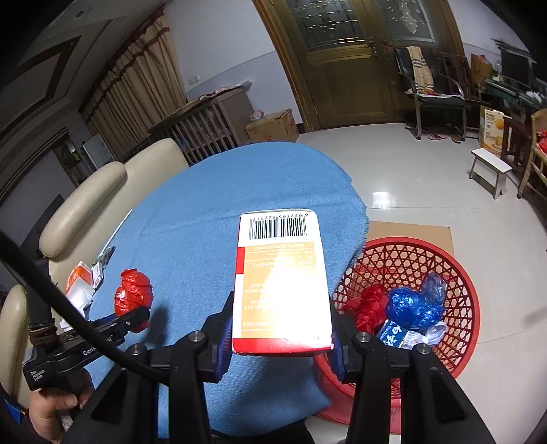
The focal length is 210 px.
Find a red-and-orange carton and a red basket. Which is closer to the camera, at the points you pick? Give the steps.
Red-and-orange carton: at (282, 280), depth ≈ 9.6 cm
Red basket: at (455, 280), depth ≈ 22.1 cm
Depths: 9.6 < 22.1
Closer: red-and-orange carton
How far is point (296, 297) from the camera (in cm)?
9.1
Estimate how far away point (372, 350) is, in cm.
6.5
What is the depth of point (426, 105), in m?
1.188
